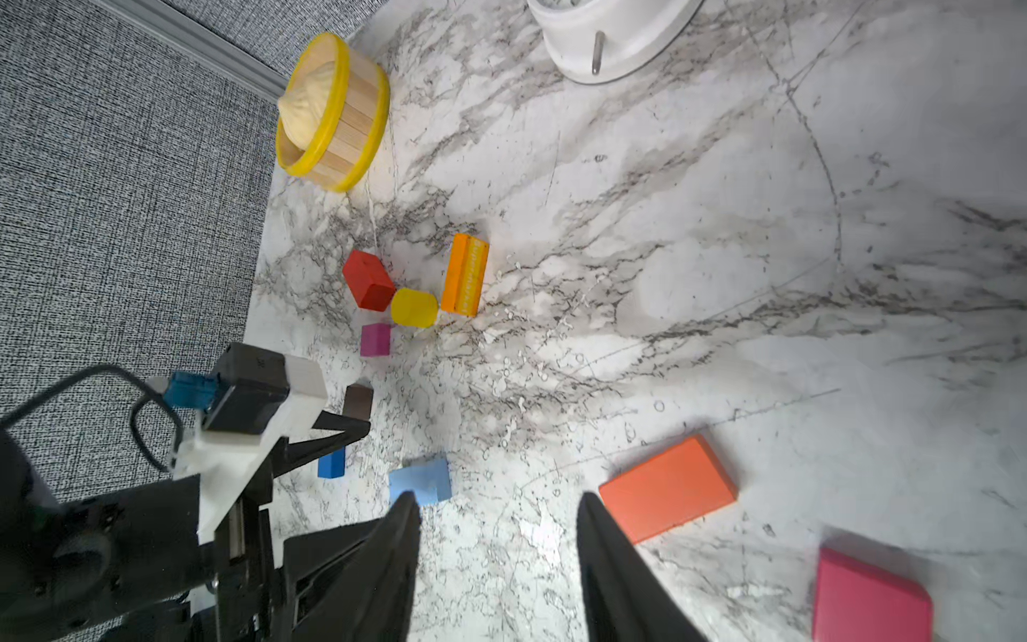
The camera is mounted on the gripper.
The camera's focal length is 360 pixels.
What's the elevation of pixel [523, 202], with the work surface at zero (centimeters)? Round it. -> Around 0 cm
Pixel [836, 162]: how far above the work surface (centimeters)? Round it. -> Around 0 cm
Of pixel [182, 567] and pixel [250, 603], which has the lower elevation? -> Pixel [250, 603]
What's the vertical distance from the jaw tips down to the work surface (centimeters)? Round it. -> Around 14 cm
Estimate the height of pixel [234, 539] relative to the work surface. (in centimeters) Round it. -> Around 14 cm
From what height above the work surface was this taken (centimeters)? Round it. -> Around 22 cm
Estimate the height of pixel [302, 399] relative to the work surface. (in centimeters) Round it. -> Around 13 cm
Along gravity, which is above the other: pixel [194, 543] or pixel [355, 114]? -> Pixel [194, 543]
